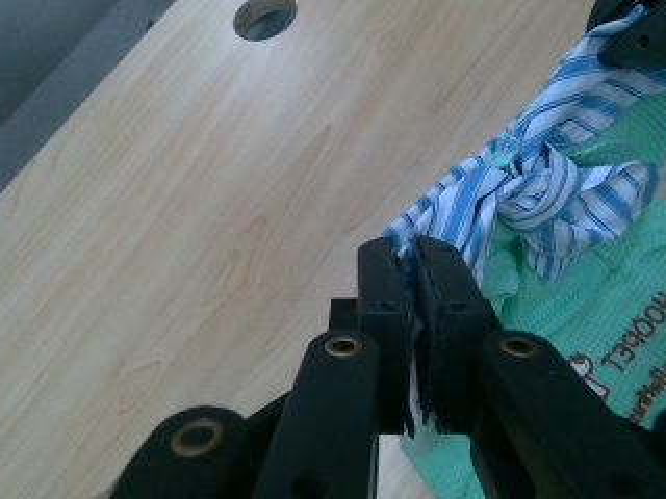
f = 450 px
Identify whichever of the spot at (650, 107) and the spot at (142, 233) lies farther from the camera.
the spot at (142, 233)
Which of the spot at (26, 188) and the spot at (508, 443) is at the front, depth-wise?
the spot at (508, 443)
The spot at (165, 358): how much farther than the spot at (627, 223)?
0.128 m
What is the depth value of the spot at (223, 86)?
0.316 m
